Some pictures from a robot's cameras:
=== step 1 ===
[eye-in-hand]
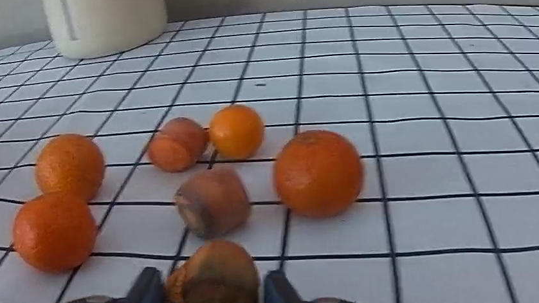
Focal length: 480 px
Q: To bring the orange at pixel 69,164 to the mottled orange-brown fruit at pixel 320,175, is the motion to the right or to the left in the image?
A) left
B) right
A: B)
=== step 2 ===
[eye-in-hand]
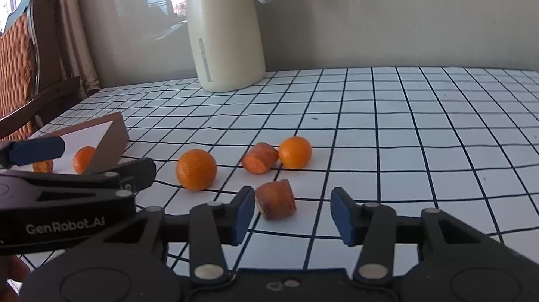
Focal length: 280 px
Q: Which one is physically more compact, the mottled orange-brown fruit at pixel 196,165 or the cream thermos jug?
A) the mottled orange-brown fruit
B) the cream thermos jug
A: A)
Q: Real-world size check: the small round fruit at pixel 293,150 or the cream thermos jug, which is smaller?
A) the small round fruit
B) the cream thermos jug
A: A)
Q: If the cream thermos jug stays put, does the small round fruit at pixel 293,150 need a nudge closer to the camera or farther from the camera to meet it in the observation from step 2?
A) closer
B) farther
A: B)
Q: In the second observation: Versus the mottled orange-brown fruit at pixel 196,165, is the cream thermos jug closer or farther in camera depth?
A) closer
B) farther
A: B)
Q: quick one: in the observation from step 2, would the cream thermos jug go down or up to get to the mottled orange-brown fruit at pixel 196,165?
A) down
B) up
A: A)
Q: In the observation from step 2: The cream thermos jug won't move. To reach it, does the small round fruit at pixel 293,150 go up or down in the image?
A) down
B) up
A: B)
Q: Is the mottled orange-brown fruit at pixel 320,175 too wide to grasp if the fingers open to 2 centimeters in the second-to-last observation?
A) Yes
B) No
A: A)
